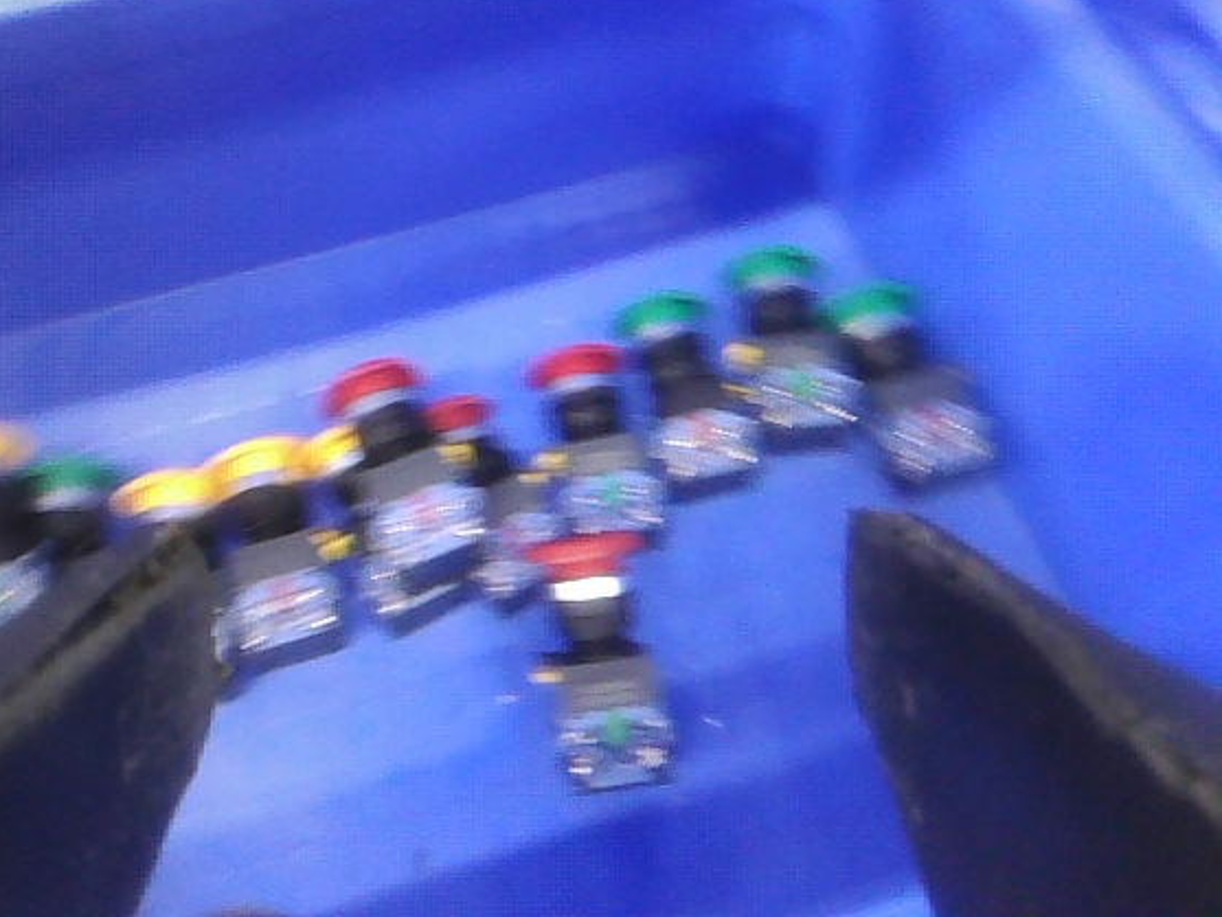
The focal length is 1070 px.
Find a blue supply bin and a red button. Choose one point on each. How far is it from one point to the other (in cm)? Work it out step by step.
Blue supply bin: pixel (152, 176), depth ≈ 40.4 cm
Red button: pixel (385, 374), depth ≈ 38.0 cm
Offset across the image ≈ 11.6 cm
Depth offset = 40.4 - 38.0 = 2.4 cm
Straight-line distance = √(offset across the image² + depth offset²) = √(11.6² + 2.4²) = 11.8 cm
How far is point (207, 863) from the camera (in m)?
0.356
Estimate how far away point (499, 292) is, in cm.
46.5
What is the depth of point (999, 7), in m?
0.334
